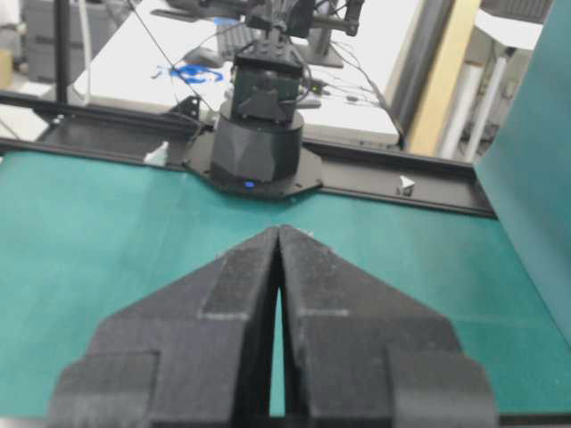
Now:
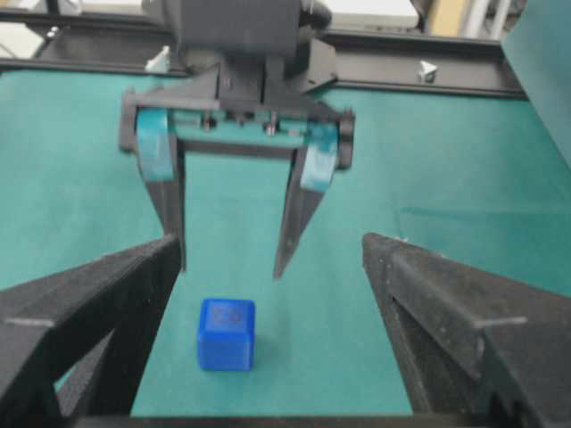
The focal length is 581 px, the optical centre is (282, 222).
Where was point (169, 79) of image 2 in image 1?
[165, 172]
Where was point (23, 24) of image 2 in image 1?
[31, 110]
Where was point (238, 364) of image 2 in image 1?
out of view
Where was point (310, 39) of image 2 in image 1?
[299, 148]
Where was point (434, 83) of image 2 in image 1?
[411, 196]
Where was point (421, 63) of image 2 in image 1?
[400, 178]
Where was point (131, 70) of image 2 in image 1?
[131, 161]
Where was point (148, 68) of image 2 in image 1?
[147, 160]
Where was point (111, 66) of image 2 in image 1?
[111, 155]
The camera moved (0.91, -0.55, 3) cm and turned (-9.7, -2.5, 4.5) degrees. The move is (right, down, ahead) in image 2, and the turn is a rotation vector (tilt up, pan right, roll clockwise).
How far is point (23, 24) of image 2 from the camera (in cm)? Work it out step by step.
Match in image 1: (31, 110)
Lens distortion: small
Without the rotation = (31, 110) rotated by (9.7, 2.5, -4.5) degrees = (38, 27)
Shift in x = 38 - 23 = 15 px
Pixels from centre = 38 - 282 = -244 px
Depth = (focal length * move right - pixels from centre * move ahead) / shift = (581 * 0.91 - (-244) * 3) / 15 = (528.71 - (-732)) / 15 = 1260.71 / 15 = 84.0 cm
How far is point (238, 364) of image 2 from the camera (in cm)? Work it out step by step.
Match in image 1: out of view, so can't triangulate
Depth by eye: about 42.0 cm
